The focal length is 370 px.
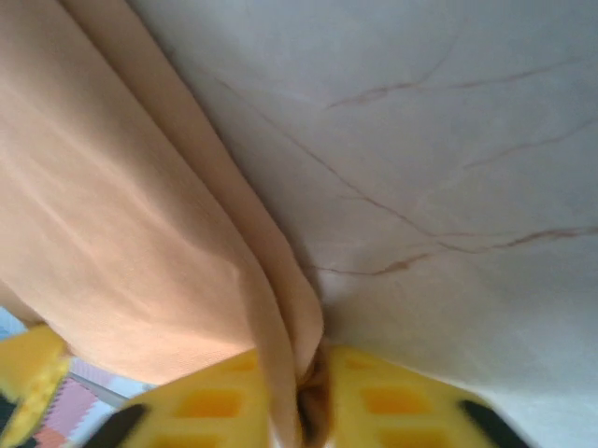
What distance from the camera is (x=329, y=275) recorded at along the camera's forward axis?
0.249ft

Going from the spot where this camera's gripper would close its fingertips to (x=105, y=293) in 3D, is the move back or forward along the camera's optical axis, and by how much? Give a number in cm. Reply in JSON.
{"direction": "forward", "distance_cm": 3.0}

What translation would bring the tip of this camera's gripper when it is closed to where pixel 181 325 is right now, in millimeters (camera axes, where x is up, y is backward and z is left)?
(7, -11, 33)

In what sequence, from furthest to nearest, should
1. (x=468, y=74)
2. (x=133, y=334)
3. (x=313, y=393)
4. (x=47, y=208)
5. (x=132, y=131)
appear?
(x=133, y=334) → (x=47, y=208) → (x=313, y=393) → (x=132, y=131) → (x=468, y=74)

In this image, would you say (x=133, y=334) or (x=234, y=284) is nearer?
(x=234, y=284)

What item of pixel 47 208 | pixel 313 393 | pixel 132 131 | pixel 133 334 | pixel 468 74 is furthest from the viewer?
pixel 133 334

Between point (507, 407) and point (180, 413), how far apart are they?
7.0cm

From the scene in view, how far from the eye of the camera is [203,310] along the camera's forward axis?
9.0 cm

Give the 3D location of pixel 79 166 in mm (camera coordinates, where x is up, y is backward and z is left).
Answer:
(12, -76, 45)

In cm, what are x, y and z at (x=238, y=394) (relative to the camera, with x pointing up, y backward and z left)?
(-3.2, -6.9, 1.1)

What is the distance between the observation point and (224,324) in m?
0.089

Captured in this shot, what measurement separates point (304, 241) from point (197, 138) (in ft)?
0.089

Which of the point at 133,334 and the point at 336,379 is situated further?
the point at 133,334

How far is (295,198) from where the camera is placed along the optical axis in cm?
6.4

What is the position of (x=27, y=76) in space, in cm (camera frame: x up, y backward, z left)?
(2.5, -6.0, 4.4)

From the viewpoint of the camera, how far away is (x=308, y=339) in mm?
78

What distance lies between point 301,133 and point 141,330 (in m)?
0.102

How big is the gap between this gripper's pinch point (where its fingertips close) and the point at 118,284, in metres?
0.060

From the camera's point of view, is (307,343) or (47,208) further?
(47,208)

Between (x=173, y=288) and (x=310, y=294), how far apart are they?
0.037 meters

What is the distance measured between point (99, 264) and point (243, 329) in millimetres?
54

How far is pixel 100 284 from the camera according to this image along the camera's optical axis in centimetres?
11.9

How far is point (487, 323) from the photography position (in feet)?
0.213

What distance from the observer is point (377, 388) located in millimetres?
70

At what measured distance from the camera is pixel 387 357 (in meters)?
0.089

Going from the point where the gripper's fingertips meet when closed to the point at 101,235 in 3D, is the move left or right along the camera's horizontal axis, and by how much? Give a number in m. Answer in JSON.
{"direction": "left", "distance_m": 0.052}

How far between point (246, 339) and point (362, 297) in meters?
0.031
